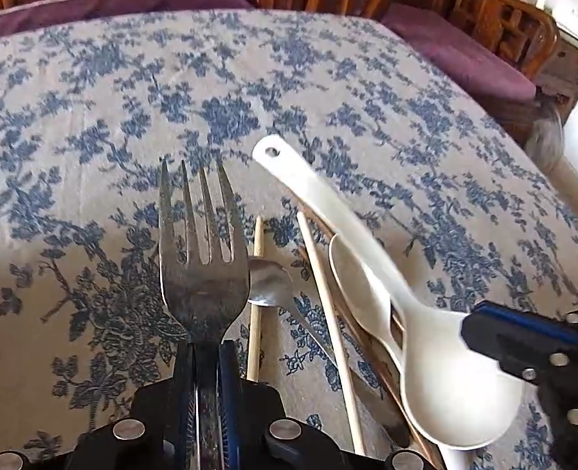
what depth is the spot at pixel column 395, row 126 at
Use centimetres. Around 37.3cm
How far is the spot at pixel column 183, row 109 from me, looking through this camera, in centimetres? Around 32.1cm
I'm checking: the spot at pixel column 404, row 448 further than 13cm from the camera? Yes
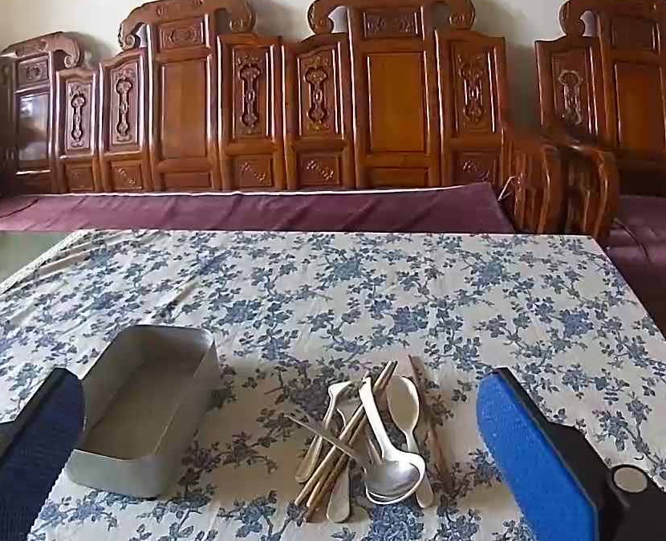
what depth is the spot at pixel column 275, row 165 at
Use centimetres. Around 154.4cm
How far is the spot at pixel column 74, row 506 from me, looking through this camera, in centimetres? Around 37.2cm
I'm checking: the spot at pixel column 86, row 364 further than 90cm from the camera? No
